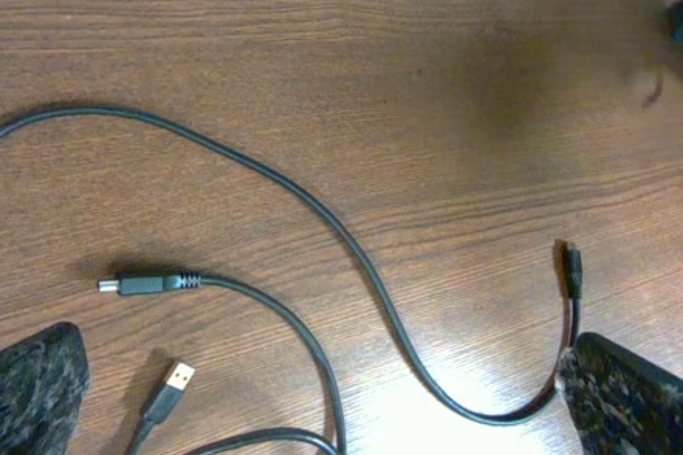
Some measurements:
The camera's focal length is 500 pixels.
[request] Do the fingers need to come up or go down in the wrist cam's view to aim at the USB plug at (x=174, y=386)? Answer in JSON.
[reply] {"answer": "down"}
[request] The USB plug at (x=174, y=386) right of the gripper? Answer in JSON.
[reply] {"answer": false}
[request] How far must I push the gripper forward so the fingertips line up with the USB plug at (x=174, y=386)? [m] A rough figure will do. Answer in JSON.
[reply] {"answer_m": 0.12}
